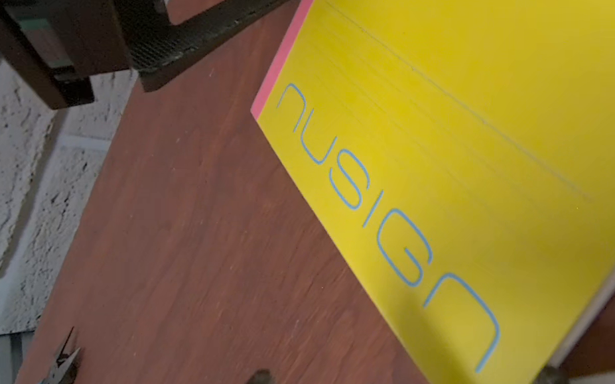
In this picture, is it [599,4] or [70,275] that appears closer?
[599,4]

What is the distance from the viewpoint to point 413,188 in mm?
120

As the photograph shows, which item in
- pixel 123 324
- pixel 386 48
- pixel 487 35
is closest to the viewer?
pixel 487 35

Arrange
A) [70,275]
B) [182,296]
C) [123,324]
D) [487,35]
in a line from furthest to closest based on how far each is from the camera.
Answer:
[70,275], [123,324], [182,296], [487,35]

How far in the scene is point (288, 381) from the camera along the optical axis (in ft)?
0.532

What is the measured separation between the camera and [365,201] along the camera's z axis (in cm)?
13.5

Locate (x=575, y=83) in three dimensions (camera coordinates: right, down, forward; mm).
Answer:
(58, -22, 85)

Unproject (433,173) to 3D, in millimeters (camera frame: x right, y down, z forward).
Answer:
(34, -5, 114)

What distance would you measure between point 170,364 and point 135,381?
1.61 inches

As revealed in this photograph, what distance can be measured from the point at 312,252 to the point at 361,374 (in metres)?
0.041

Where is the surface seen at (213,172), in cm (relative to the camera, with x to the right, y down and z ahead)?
(-4.0, -0.9, 22.3)

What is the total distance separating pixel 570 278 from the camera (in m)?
0.084

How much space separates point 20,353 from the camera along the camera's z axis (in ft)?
1.670

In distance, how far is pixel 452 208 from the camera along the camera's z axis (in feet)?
0.355

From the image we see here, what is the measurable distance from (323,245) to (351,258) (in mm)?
18

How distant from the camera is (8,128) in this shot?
1.348 ft

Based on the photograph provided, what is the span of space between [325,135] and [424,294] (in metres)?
0.063

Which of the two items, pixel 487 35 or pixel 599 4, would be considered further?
pixel 487 35

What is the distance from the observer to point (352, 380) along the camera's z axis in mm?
138

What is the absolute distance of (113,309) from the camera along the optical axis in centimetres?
29.8

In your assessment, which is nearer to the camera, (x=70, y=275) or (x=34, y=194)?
(x=70, y=275)

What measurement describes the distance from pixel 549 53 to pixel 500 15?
1.8cm

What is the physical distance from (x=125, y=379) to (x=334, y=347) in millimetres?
166
